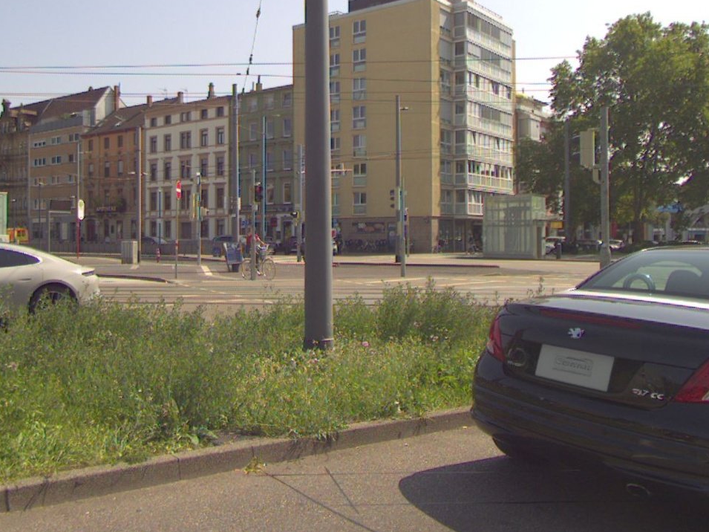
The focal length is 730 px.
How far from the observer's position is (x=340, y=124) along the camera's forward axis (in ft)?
240

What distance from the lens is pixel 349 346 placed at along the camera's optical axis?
7.99 meters

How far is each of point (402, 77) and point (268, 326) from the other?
212 ft

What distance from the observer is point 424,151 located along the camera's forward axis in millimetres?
68489

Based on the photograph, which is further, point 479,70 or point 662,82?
point 479,70

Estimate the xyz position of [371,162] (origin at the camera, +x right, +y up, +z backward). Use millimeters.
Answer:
(1535, 9542, -71374)

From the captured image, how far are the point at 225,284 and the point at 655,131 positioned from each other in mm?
59542

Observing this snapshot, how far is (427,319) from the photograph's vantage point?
8965 millimetres

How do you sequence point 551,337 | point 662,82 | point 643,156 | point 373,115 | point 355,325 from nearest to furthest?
point 551,337 < point 355,325 < point 662,82 < point 643,156 < point 373,115

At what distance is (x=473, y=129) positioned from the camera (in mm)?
73916

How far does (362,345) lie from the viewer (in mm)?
7043

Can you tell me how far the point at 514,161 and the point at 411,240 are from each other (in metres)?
11.6

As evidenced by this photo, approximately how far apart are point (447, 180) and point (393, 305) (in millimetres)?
64087

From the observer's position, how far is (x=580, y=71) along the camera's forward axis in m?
70.6

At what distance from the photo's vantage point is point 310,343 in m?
7.24

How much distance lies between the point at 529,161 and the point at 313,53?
64739 millimetres

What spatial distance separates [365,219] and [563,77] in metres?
22.5

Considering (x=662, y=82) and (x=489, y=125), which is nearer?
(x=662, y=82)

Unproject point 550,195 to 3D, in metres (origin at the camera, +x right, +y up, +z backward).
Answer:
(17.51, 6.34, -71.19)

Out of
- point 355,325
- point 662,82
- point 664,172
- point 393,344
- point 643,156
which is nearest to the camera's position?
point 393,344

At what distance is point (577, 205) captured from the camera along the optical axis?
63.8m

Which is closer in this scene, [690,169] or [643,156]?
[643,156]

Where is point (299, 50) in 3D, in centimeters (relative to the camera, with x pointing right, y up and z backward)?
(-55, 208, -730)
